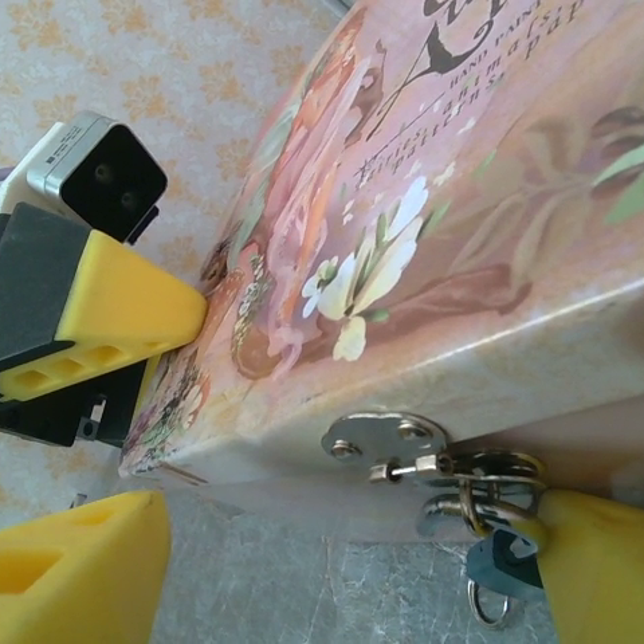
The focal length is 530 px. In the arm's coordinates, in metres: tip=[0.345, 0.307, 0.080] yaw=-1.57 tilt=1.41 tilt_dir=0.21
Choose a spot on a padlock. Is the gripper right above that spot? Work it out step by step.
Padlock: at (497, 561)
Going straight down, the gripper lands at: (485, 569)
Offset right in the picture ≈ 0.003 m
Offset up in the picture ≈ 0.000 m
Picture right, in the arm's axes = (cos(yaw), sin(yaw)) = (cos(-1.57), sin(-1.57)) = (0.001, -1.000)
Picture up, in the arm's axes = (-sin(yaw), cos(yaw)) = (1.000, 0.001)
Move = offset right * picture right + offset up * picture up = 0.003 * (0.001, -1.000) + 0.000 * (1.000, 0.001) = (0.000, -0.003) m
Target = tip + move = (0.345, 0.307) + (0.000, -0.003) = (0.345, 0.304) m
Length of the move = sqrt(0.000^2 + (-0.003)^2) = 0.003 m
Lined up (within 0.02 m)? 0.003 < 0.02, so yes
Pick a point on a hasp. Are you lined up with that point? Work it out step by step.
Hasp: at (383, 436)
Going straight down, the gripper lands at: (485, 569)
Offset right in the picture ≈ 0.023 m (measured parallel to the ground, though from here the point appears left of the landing spot)
Offset up in the picture ≈ -0.003 m
Picture right, in the arm's axes = (cos(yaw), sin(yaw)) = (cos(-1.57), sin(-1.57)) = (0.001, -1.000)
Picture up, in the arm's axes = (-sin(yaw), cos(yaw)) = (1.000, 0.001)
Move = offset right * picture right + offset up * picture up = 0.023 * (0.001, -1.000) + (-0.003) * (1.000, 0.001) = (-0.003, -0.023) m
Target = tip + move = (0.345, 0.307) + (-0.003, -0.023) = (0.342, 0.284) m
Length of the move = sqrt((-0.003)^2 + (-0.023)^2) = 0.023 m
Lined up (within 0.02 m)? 0.023 >= 0.02, so no
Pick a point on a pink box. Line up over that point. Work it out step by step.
Pink box: at (519, 242)
Going straight down, the gripper lands at: (485, 569)
Offset right in the picture ≈ 0.055 m
Offset up in the picture ≈ -0.001 m
Picture right, in the arm's axes = (cos(yaw), sin(yaw)) = (cos(-1.57), sin(-1.57)) = (0.001, -1.000)
Picture up, in the arm's axes = (-sin(yaw), cos(yaw)) = (1.000, 0.001)
Move = offset right * picture right + offset up * picture up = 0.055 * (0.001, -1.000) + (-0.001) * (1.000, 0.001) = (-0.001, -0.055) m
Target = tip + move = (0.345, 0.307) + (-0.001, -0.055) = (0.344, 0.252) m
Length of the move = sqrt((-0.001)^2 + (-0.055)^2) = 0.055 m
Lined up before moving (within 0.02 m)? 0.055 >= 0.02, so no
